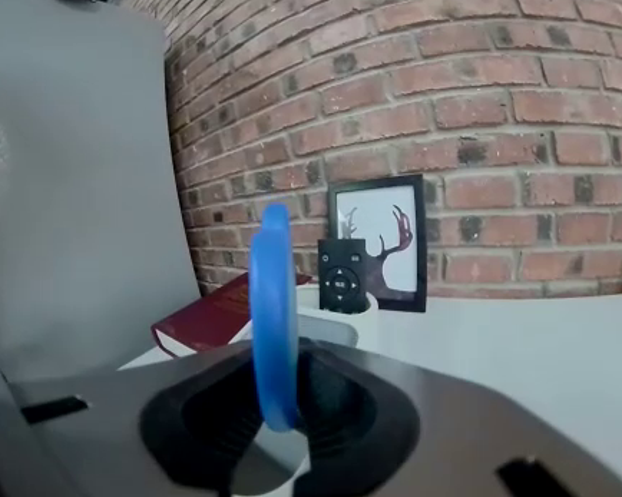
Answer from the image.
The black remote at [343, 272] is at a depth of 18 cm.
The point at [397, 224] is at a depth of 32 cm.
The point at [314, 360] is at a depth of 9 cm.
